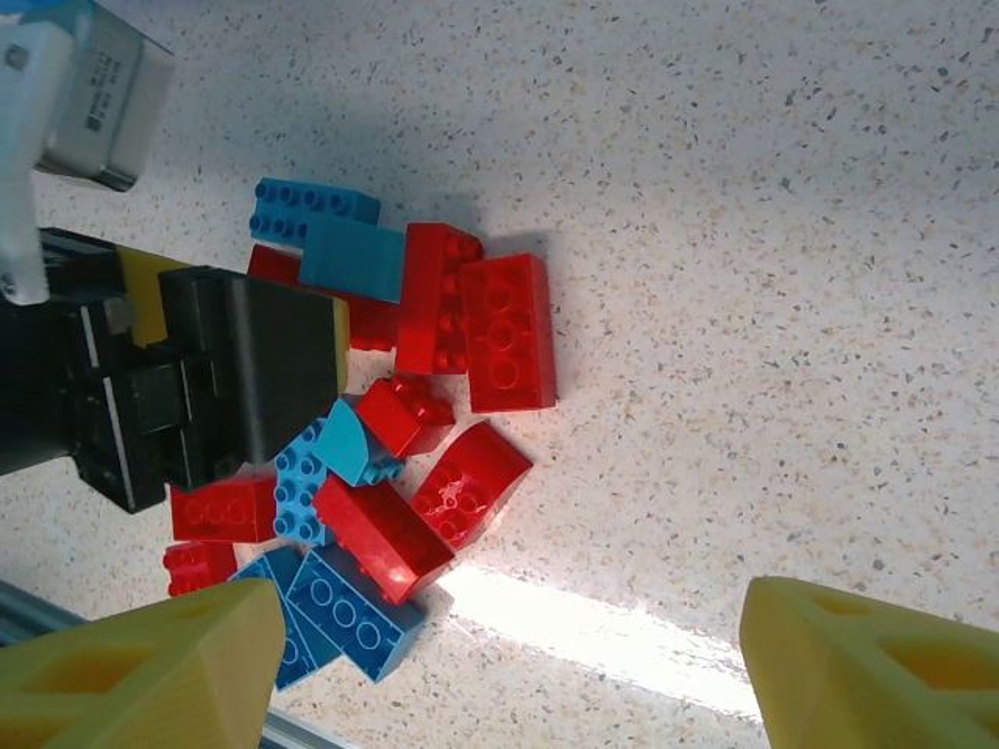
### Is the lt-blue brick at (351, 258) narrow enough to fit between gripper fingers opened all the way to 3.7 inches? Answer yes or no.
yes

### From the eight-stud blue brick at (303, 472), in which camera directions and by how much does the lt-blue brick at (351, 258) lie? Left/right, up/down, forward/back please. Round it.
1 inch right, 4 inches up, 1 inch back

### Which direction in the image, down or up, should the light blue lego at (376, 631) be moved toward the eight-stud blue brick at (303, 472)?
up

